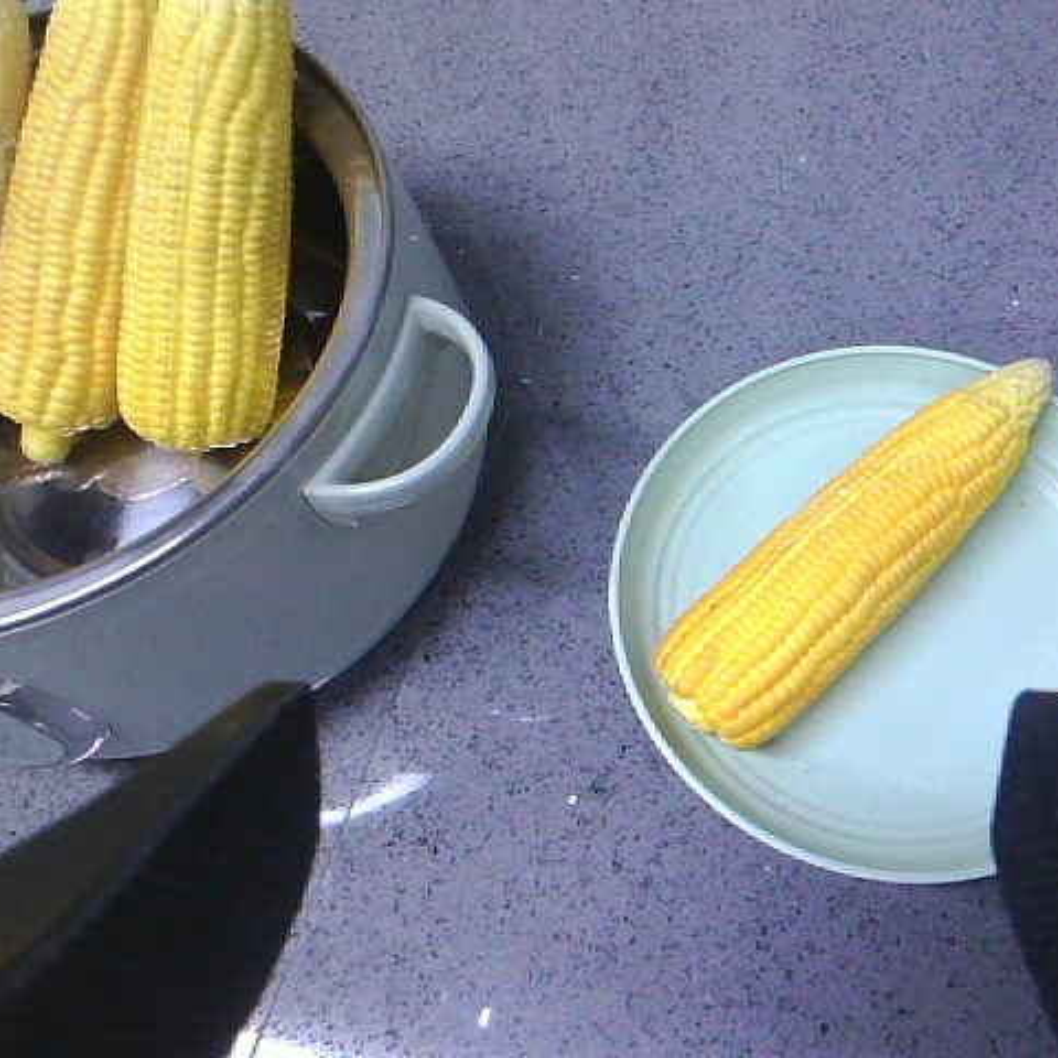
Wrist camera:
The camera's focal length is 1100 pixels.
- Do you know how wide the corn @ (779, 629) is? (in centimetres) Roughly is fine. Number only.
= 5
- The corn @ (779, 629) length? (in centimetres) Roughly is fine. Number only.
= 18
